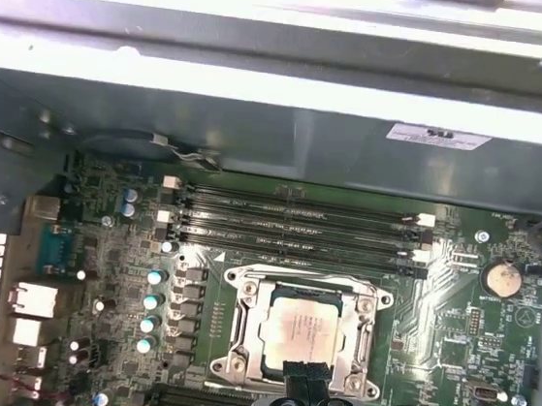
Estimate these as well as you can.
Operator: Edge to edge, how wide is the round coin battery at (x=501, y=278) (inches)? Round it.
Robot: 1 in
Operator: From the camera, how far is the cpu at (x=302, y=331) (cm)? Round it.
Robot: 23 cm
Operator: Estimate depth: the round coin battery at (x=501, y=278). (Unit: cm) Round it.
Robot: 23 cm
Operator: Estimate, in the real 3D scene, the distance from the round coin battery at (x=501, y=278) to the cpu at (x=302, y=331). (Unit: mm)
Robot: 123 mm
